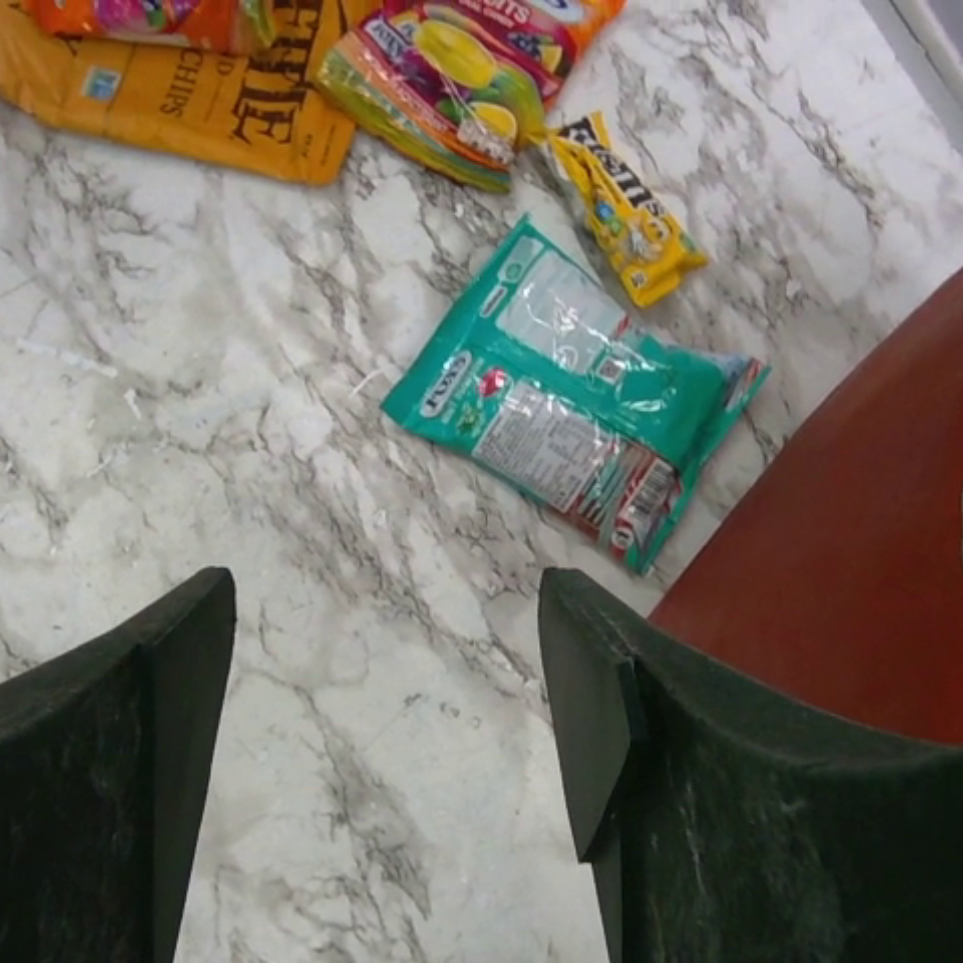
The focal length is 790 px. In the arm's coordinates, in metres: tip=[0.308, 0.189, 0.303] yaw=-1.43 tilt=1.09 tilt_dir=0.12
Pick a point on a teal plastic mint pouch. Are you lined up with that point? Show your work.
Teal plastic mint pouch: pixel (536, 380)
Where the gripper would land, going straight down: (387, 627)
Gap right in the image ~ 0.080 m
Gap up in the image ~ 0.128 m
Image right, in the arm's axes = (cos(yaw), sin(yaw)) = (cos(-1.43), sin(-1.43)) = (0.140, -0.990)
Image up, in the arm's axes = (-sin(yaw), cos(yaw)) = (0.990, 0.140)
Move = gap right * image right + gap up * image up = 0.080 * (0.140, -0.990) + 0.128 * (0.990, 0.140) = (0.138, -0.061) m
Goal = tip + move = (0.308, 0.189) + (0.138, -0.061) = (0.446, 0.128) m
Distance to move = sqrt(0.138**2 + (-0.061)**2) = 0.151 m
Lined up (within 0.02 m)? 0.151 >= 0.02, so no
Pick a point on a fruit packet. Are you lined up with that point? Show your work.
Fruit packet: pixel (645, 241)
Where the gripper would land, going straight down: (387, 627)
Gap right in the image ~ 0.144 m
Gap up in the image ~ 0.209 m
Image right, in the arm's axes = (cos(yaw), sin(yaw)) = (cos(-1.43), sin(-1.43)) = (0.140, -0.990)
Image up, in the arm's axes = (-sin(yaw), cos(yaw)) = (0.990, 0.140)
Move = gap right * image right + gap up * image up = 0.144 * (0.140, -0.990) + 0.209 * (0.990, 0.140) = (0.227, -0.113) m
Goal = tip + move = (0.308, 0.189) + (0.227, -0.113) = (0.535, 0.076) m
Distance to move = sqrt(0.227**2 + (-0.113)**2) = 0.254 m
Lined up (within 0.02 m)? 0.254 >= 0.02, so no
